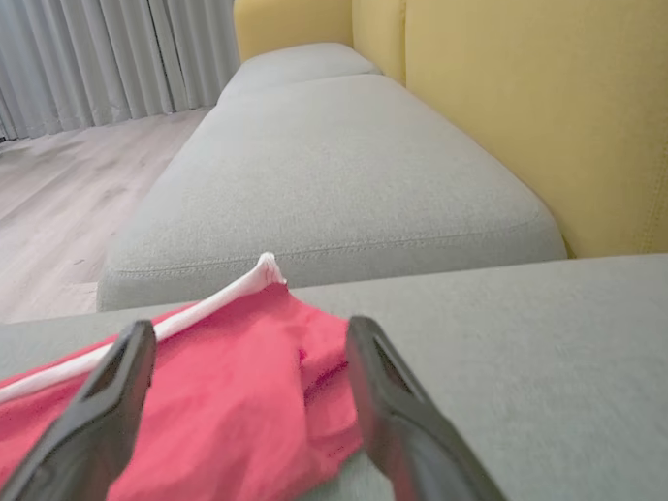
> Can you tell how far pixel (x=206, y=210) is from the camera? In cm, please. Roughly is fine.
The depth is 61 centimetres.
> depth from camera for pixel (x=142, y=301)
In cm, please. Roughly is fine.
53 centimetres, roughly.
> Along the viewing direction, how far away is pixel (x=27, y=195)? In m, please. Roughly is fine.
Around 2.04 metres.
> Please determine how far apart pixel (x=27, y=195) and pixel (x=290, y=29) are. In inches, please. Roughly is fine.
About 61 inches.
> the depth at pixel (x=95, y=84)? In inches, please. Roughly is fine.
Close to 130 inches.
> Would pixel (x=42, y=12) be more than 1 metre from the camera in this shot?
Yes.
